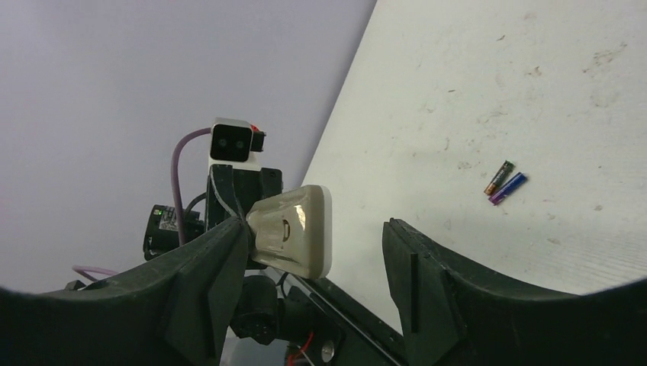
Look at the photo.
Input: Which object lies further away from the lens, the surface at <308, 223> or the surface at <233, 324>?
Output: surface at <233, 324>
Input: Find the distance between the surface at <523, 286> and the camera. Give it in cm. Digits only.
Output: 7.3
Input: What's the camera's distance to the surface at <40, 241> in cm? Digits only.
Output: 62.7
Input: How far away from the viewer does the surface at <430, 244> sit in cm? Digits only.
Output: 10.8
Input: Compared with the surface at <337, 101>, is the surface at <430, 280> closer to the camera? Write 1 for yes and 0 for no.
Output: 1
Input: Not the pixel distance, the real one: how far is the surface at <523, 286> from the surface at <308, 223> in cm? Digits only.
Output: 10.9
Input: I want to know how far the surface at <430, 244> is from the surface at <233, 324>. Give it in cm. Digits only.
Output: 43.4
